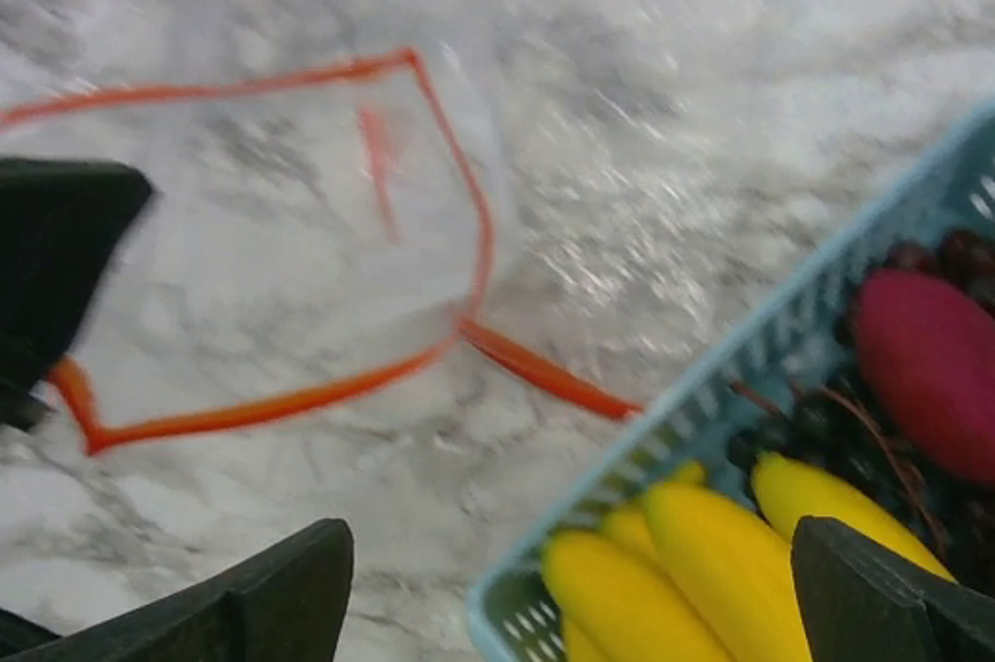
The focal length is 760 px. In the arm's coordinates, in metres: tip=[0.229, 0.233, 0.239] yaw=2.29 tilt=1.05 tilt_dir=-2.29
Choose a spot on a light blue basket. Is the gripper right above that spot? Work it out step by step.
Light blue basket: at (756, 343)
Going straight down, the gripper lands at: (649, 541)
Offset right in the picture ≈ 0.036 m
Offset up in the picture ≈ 0.079 m
Picture right, in the arm's axes = (cos(yaw), sin(yaw)) = (cos(2.29), sin(2.29)) = (-0.659, 0.752)
Picture up, in the arm's axes = (-sin(yaw), cos(yaw)) = (-0.752, -0.659)
Move = offset right * picture right + offset up * picture up = 0.036 * (-0.659, 0.752) + 0.079 * (-0.752, -0.659) = (-0.083, -0.025) m
Goal = tip + move = (0.229, 0.233) + (-0.083, -0.025) = (0.146, 0.208) m
Length of the move = sqrt((-0.083)^2 + (-0.025)^2) = 0.087 m
Lined up (within 0.02 m)? 0.087 >= 0.02, so no
